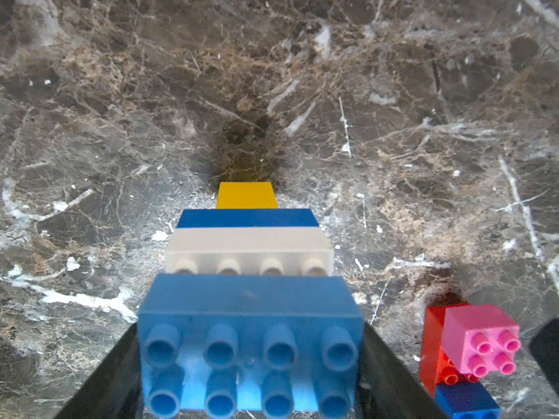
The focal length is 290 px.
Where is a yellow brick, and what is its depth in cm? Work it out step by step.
Pixel: (240, 195)
Opposite edges: (218, 195), (274, 195)
Size in pixels = 274 - 218 = 56 px
Real size ≈ 3.2 cm
Distance = focal length * real size / size in pixels = 290 * 3.2 / 56 = 16.6 cm
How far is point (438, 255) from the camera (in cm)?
19.8
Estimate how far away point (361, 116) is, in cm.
16.9
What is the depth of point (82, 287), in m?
0.199
